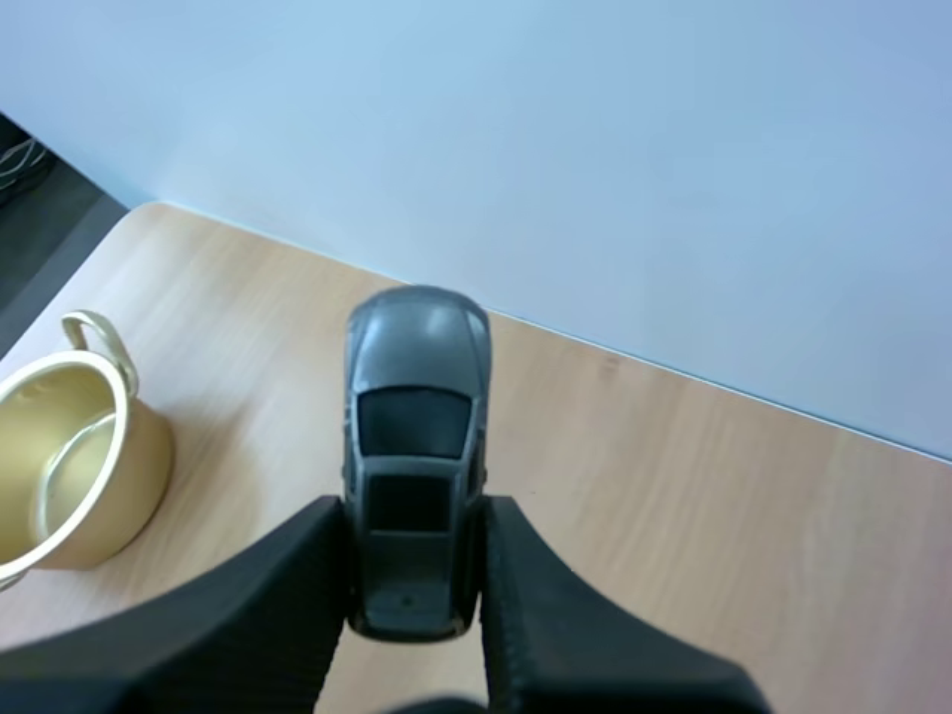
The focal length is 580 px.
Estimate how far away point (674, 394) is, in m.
0.34
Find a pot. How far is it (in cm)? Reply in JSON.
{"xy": [60, 461], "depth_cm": 45.5}
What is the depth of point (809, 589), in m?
0.28
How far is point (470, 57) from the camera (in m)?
0.20
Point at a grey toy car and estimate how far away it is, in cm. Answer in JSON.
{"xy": [415, 446], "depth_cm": 9.8}
